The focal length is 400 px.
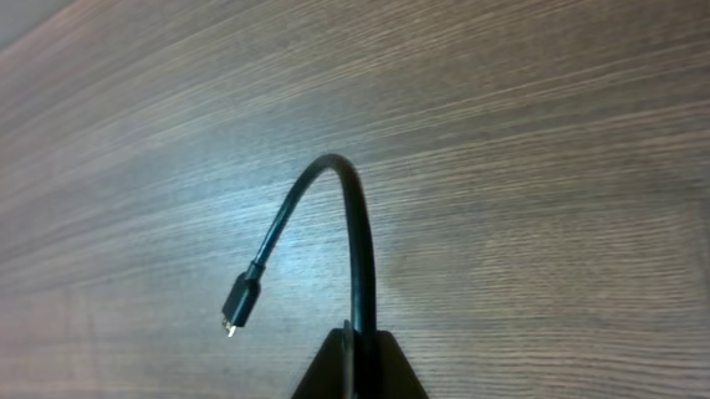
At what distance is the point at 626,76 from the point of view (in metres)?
0.19

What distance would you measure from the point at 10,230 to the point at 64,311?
12.9 cm

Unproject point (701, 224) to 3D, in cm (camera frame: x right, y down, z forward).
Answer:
(15.3, 1.1, 17.2)

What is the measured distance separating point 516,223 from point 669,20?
116 millimetres

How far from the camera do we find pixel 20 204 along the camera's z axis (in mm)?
428

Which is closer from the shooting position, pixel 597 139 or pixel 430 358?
pixel 597 139

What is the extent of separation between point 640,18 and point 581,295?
135 mm

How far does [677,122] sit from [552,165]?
0.06 meters

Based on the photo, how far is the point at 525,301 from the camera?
0.665 feet

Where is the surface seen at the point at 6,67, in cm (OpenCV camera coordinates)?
(-39.2, -14.8, 45.9)

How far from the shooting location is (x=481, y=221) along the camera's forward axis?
215mm

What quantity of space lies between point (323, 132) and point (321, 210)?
51mm

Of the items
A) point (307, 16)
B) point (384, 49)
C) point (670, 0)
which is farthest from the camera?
point (307, 16)

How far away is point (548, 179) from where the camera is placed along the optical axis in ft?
0.66

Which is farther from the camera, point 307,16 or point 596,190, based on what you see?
point 307,16

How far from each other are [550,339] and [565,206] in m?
0.07

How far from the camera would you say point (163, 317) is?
0.32 m

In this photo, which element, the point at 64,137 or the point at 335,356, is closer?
the point at 335,356

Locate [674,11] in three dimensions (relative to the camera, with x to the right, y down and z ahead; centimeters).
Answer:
(14.7, -8.6, 18.1)

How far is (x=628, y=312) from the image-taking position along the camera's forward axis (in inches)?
7.18

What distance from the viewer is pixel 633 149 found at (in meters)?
0.18

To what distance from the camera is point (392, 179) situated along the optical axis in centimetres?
24.0

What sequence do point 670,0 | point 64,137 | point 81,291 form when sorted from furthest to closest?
point 64,137 > point 81,291 > point 670,0
